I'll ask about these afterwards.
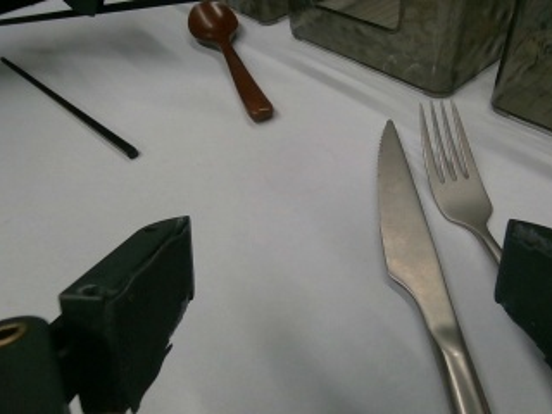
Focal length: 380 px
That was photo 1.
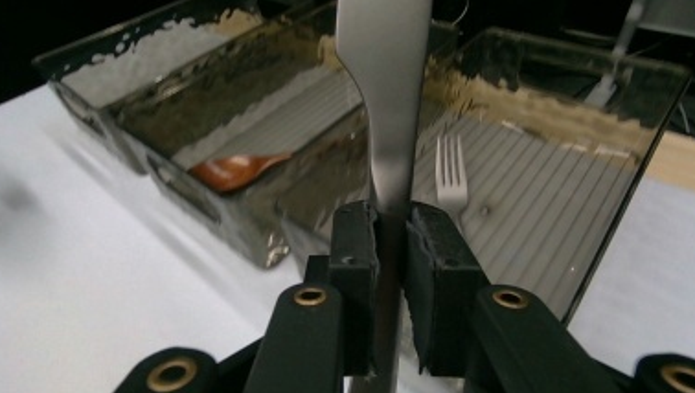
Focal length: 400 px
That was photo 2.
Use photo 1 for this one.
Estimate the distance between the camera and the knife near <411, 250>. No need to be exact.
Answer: 15 centimeters.
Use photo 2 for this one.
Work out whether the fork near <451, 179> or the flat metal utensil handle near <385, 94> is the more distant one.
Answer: The fork.
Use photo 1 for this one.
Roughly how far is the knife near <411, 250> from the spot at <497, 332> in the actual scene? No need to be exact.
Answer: 4 centimeters.
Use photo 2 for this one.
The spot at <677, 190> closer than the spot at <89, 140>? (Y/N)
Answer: Y.
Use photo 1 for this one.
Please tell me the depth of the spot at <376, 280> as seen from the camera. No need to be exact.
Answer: 15 centimeters.
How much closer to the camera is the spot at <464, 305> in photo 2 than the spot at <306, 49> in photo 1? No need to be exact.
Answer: 21 centimeters.
